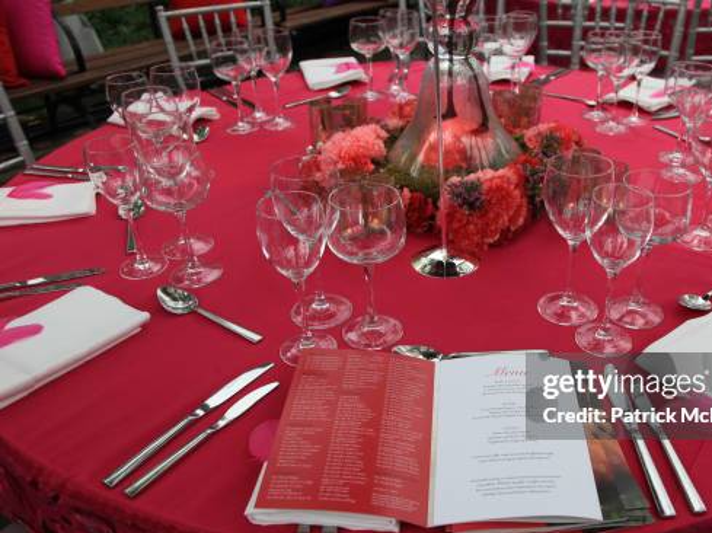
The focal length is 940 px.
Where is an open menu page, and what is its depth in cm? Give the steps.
Location: (501, 449)
Edge pixels: (437, 364), (565, 520)
Span in the image = √((565 − 437)² + (520 − 364)²) = 202 px
True span ≈ 16.6 cm
Depth = focal length × true span / span in the image = 940 × 16.6 / 202 = 77.2 cm
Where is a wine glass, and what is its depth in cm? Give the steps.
Location: (571, 224)
Edge pixels: (564, 325), (577, 150)
Span in the image = √((577 − 564)² + (325 − 150)²) = 175 px
True span ≈ 17.9 cm
Depth = focal length × true span / span in the image = 940 × 17.9 / 175 = 96.1 cm
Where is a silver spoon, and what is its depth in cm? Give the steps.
Location: (191, 305)
Edge pixels: (155, 291), (261, 340)
Span in the image = √((261 − 155)² + (340 − 291)²) = 117 px
True span ≈ 12.2 cm
Depth = focal length × true span / span in the image = 940 × 12.2 / 117 = 98.0 cm
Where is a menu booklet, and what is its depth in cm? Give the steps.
Location: (417, 446)
Edge pixels: (274, 440), (588, 455)
Span in the image = √((588 − 274)² + (455 − 440)²) = 314 px
True span ≈ 26.1 cm
Depth = focal length × true span / span in the image = 940 × 26.1 / 314 = 78.1 cm
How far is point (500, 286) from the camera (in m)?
1.01
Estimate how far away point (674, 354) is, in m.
0.89
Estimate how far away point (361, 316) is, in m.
0.97
